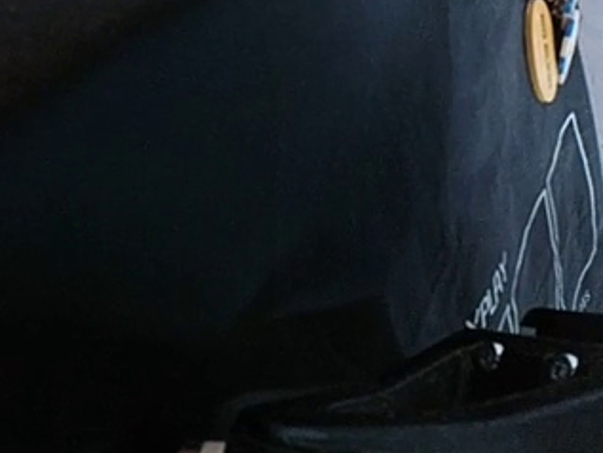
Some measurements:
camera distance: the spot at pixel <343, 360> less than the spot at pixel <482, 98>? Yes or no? Yes.
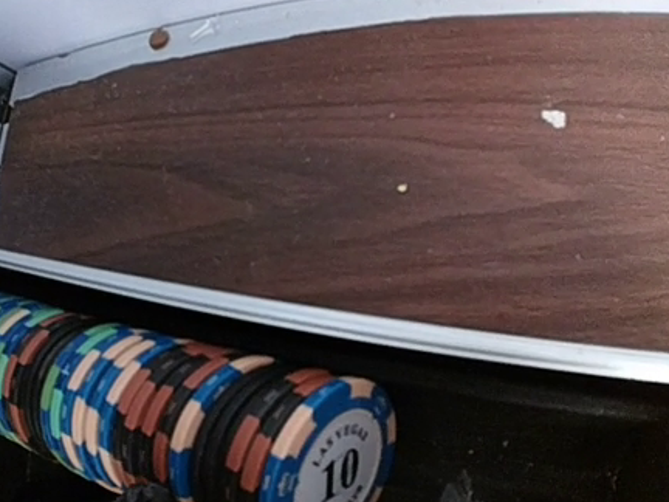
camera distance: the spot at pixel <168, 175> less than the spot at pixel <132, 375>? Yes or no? No.
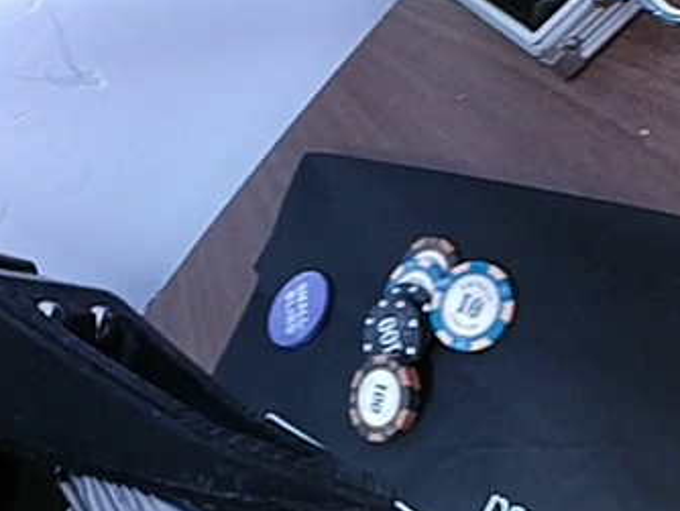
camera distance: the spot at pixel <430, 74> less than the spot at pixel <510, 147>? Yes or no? No.
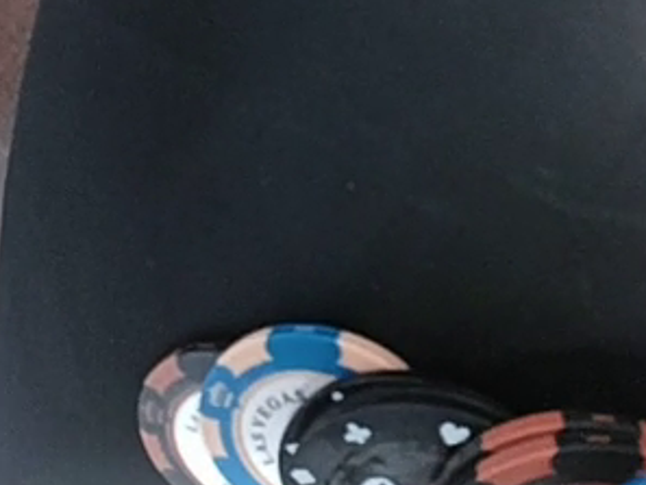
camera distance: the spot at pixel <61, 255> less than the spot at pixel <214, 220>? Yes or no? No.
